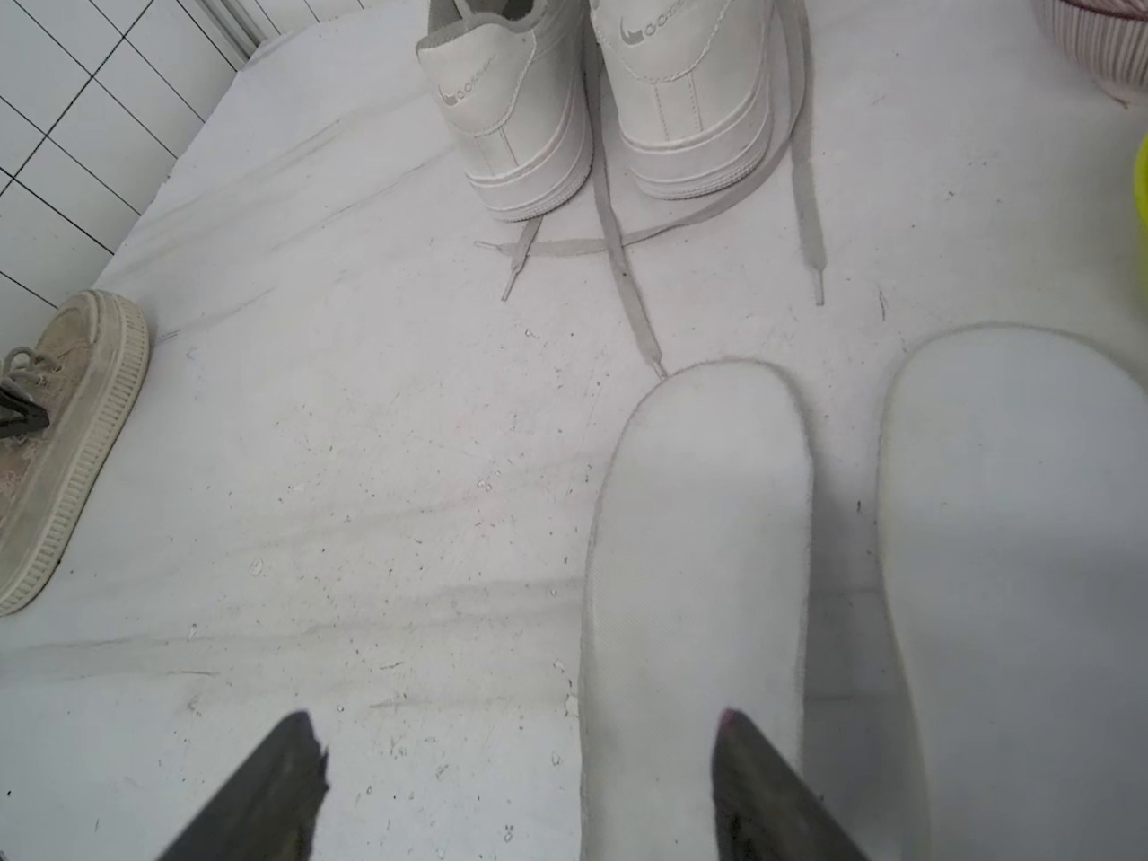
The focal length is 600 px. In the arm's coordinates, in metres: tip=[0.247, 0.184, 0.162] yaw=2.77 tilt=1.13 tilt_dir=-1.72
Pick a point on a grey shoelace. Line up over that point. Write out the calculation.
Grey shoelace: at (522, 250)
Spot straight below the gripper: (690, 800)
Gap right in the image: about -0.060 m
Gap up in the image: about 0.271 m
Image right, in the arm's axes = (cos(yaw), sin(yaw)) = (cos(2.77), sin(2.77)) = (-0.932, 0.363)
Image up, in the arm's axes = (-sin(yaw), cos(yaw)) = (-0.363, -0.932)
Move = gap right * image right + gap up * image up = -0.060 * (-0.932, 0.363) + 0.271 * (-0.363, -0.932) = (-0.042, -0.274) m
Goal = tip + move = (0.247, 0.184) + (-0.042, -0.274) = (0.205, -0.090) m
Distance to move = sqrt((-0.042)^2 + (-0.274)^2) = 0.277 m
Lined up to begin with (within 0.02 m)? 0.277 >= 0.02, so no
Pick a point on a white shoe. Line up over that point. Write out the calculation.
White shoe: at (498, 51)
Spot straight below the gripper: (690, 800)
Gap right in the image: about -0.029 m
Gap up in the image: about 0.292 m
Image right, in the arm's axes = (cos(yaw), sin(yaw)) = (cos(2.77), sin(2.77)) = (-0.932, 0.363)
Image up, in the arm's axes = (-sin(yaw), cos(yaw)) = (-0.363, -0.932)
Move = gap right * image right + gap up * image up = -0.029 * (-0.932, 0.363) + 0.292 * (-0.363, -0.932) = (-0.079, -0.283) m
Goal = tip + move = (0.247, 0.184) + (-0.079, -0.283) = (0.168, -0.099) m
Distance to move = sqrt((-0.079)^2 + (-0.283)^2) = 0.294 m
Lined up to begin with (within 0.02 m)? 0.294 >= 0.02, so no
